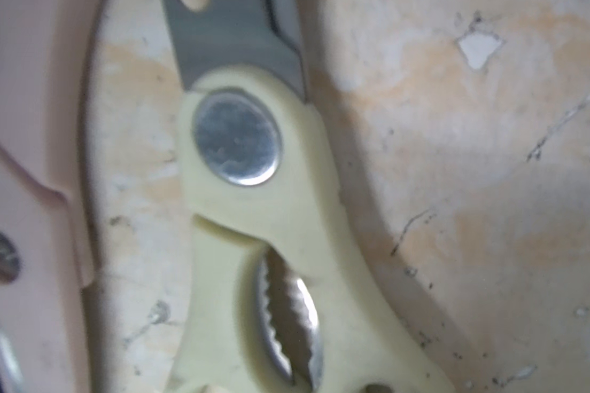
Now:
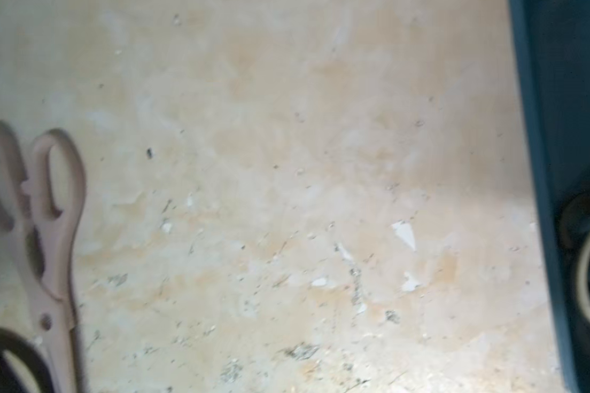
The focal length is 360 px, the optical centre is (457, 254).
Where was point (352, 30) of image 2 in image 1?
out of view
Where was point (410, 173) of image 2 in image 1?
out of view
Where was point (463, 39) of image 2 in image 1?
out of view
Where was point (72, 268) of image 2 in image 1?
[69, 97]
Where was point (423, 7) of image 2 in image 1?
out of view
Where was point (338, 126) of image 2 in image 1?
out of view
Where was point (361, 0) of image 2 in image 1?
out of view
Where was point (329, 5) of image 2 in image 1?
out of view
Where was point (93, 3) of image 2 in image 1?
out of view
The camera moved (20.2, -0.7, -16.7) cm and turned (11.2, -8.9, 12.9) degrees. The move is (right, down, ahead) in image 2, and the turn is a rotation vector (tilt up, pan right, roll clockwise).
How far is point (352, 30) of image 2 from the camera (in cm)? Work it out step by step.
In image 1: out of view, so can't triangulate
Depth by eye: about 21.4 cm
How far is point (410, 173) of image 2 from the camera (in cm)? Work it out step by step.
In image 1: out of view, so can't triangulate
Depth by eye: about 21.9 cm
